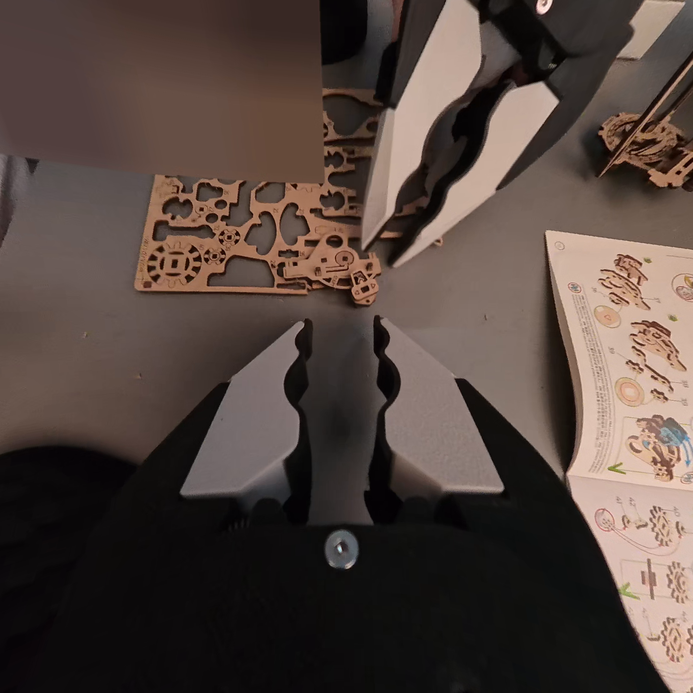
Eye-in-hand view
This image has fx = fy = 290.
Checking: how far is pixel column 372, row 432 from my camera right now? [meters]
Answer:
0.154 m or so.
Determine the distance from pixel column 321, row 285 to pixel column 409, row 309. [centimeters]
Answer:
The distance is about 5.5 cm.
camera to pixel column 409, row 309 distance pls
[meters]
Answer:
0.175 m from the camera.
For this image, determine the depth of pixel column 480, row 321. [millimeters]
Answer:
It's roughly 175 mm from the lens.
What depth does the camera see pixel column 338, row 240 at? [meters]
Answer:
Estimated at 0.184 m.
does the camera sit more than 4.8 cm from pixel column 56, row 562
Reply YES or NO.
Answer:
YES
